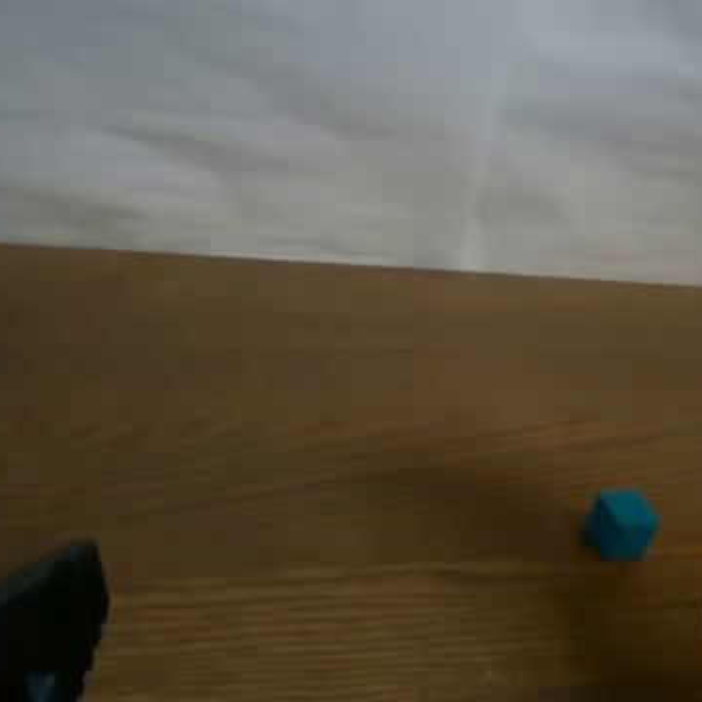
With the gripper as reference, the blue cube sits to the right.
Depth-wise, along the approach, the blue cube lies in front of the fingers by 20.1 centimeters.
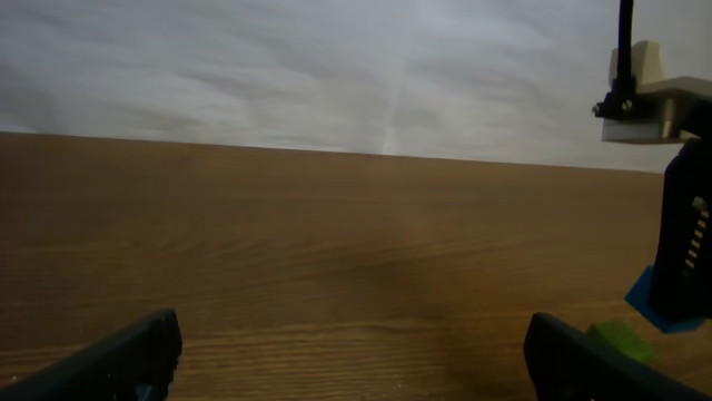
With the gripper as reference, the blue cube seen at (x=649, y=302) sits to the right.
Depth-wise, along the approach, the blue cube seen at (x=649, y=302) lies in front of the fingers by 9.7 centimeters.
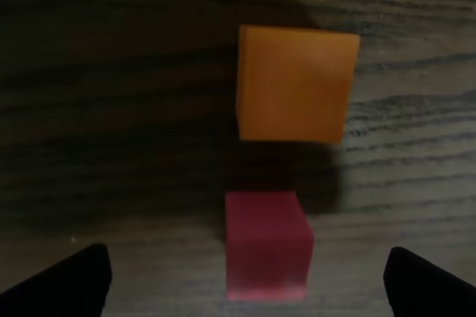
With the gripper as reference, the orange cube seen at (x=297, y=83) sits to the right.
